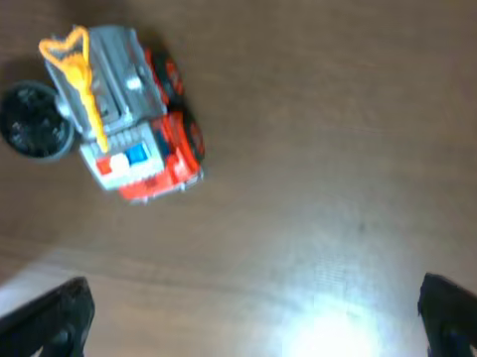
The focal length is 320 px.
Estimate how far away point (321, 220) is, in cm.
25.3
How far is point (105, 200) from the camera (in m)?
0.25
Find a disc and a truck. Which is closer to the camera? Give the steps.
Disc: pixel (32, 121), depth ≈ 21.2 cm
Truck: pixel (126, 125), depth ≈ 16.8 cm
Comparison: 16.8 < 21.2
Closer: truck
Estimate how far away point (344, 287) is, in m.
0.27
